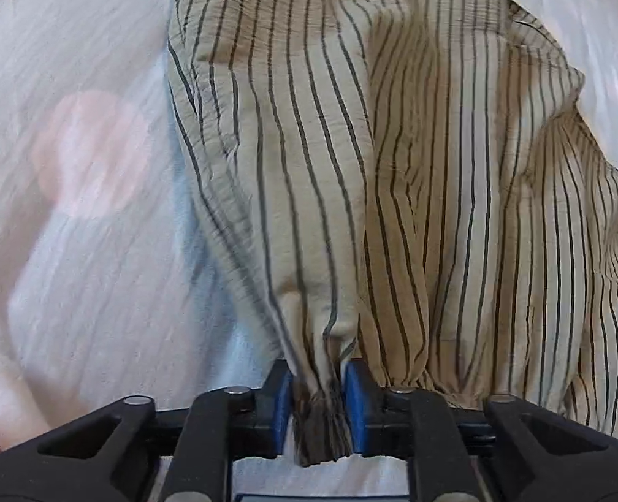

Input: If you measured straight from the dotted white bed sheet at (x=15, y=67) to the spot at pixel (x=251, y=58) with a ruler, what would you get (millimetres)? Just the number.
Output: 138
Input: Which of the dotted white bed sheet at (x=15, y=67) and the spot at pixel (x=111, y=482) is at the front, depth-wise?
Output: spot at pixel (x=111, y=482)
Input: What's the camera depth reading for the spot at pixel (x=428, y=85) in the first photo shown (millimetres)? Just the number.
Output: 310
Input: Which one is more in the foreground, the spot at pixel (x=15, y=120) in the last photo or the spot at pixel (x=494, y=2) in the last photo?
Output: spot at pixel (x=15, y=120) in the last photo
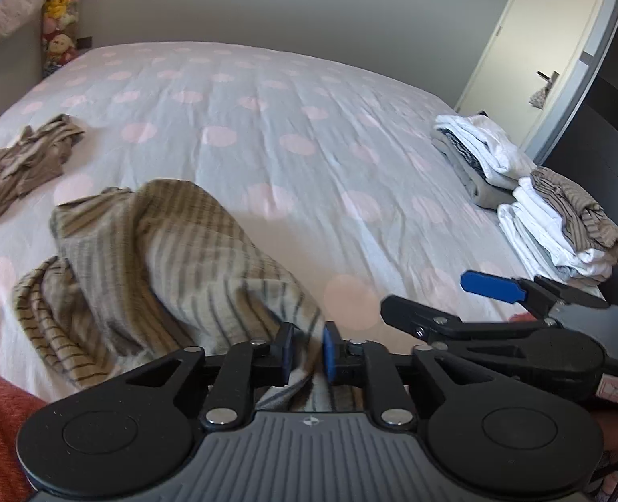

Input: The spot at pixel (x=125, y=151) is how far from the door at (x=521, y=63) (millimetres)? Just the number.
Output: 2538
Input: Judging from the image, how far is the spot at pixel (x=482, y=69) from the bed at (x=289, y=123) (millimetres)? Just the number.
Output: 2368
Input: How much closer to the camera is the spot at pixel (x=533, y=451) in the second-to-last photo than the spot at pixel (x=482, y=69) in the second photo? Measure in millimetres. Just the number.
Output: 1806
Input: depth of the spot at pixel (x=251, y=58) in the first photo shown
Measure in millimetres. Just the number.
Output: 233
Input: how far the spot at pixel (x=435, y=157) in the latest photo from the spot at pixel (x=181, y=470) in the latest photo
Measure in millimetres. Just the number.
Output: 808
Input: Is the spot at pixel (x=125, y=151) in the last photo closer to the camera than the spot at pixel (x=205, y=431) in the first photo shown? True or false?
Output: false
